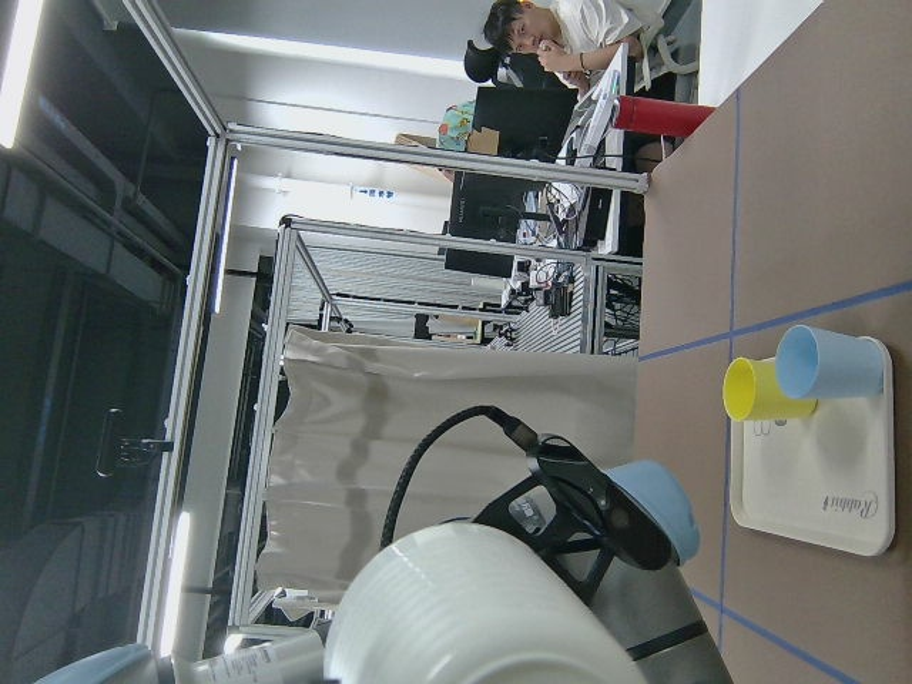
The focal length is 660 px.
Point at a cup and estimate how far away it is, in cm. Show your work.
Location: (751, 395)
Edges: (767, 361), (770, 419)
Size in the image = sqrt((770 - 767)**2 + (419 - 361)**2) = 58 px
Real size ~ 6.8 cm
Depth = focal length * real size / size in the image = 660 * 6.8 / 58 = 77.4 cm
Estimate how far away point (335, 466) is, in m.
1.90
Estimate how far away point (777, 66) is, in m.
0.94
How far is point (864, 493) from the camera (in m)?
0.67
